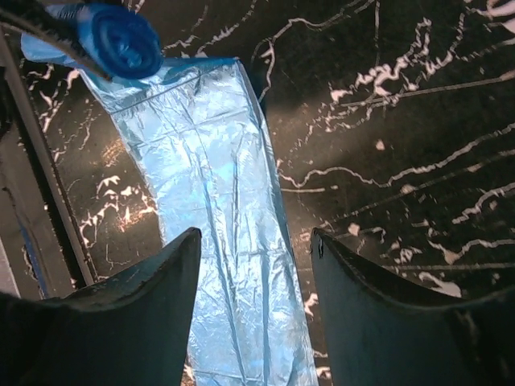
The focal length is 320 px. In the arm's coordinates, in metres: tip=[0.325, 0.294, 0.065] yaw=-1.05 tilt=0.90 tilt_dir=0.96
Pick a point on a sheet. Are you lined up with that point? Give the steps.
Sheet: at (217, 233)
Spot straight below the gripper: (299, 221)
Error right in the image ≈ -0.064 m
Error up in the image ≈ -0.014 m
Image right, in the arm's axes = (cos(yaw), sin(yaw)) = (cos(-1.05), sin(-1.05)) = (0.498, -0.867)
Image up, in the arm's axes = (-sin(yaw), cos(yaw)) = (0.867, 0.498)
Move = error right × image right + error up × image up = -0.064 × (0.498, -0.867) + (-0.014) × (0.867, 0.498) = (-0.044, 0.049) m
Goal = tip + move = (0.325, 0.294) + (-0.044, 0.049) = (0.281, 0.343) m
Distance to move = √((-0.044)² + 0.049²) = 0.066 m
Lined up (within 0.02 m)? 0.066 ≥ 0.02, so no
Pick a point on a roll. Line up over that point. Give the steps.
Roll: at (121, 39)
Spot straight below the gripper: (299, 221)
Error right in the image ≈ -0.038 m
Error up in the image ≈ 0.084 m
Image right, in the arm's axes = (cos(yaw), sin(yaw)) = (cos(-1.05), sin(-1.05)) = (0.498, -0.867)
Image up, in the arm's axes = (-sin(yaw), cos(yaw)) = (0.867, 0.498)
Move = error right × image right + error up × image up = -0.038 × (0.498, -0.867) + 0.084 × (0.867, 0.498) = (0.054, 0.075) m
Goal = tip + move = (0.325, 0.294) + (0.054, 0.075) = (0.379, 0.369) m
Distance to move = √(0.054² + 0.075²) = 0.092 m
Lined up to begin with (within 0.02 m)? 0.092 ≥ 0.02, so no
